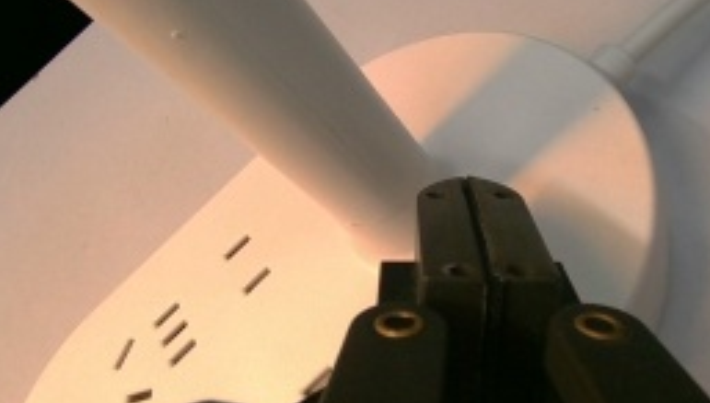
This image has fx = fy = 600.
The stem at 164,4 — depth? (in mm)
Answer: 72 mm
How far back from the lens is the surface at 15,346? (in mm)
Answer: 233 mm
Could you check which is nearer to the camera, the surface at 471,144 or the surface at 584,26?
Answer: The surface at 471,144
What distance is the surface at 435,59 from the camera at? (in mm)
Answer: 151 mm
